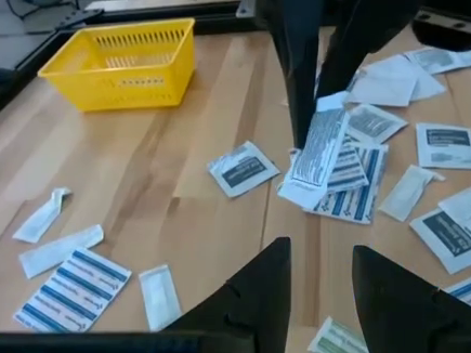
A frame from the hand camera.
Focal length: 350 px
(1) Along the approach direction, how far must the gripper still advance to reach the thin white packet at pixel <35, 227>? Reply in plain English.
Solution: 174 millimetres.
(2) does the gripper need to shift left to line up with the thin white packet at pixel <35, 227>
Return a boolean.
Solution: True
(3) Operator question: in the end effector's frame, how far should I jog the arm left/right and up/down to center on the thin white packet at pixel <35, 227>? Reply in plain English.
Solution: Move the gripper 227 millimetres to the left and 71 millimetres down.
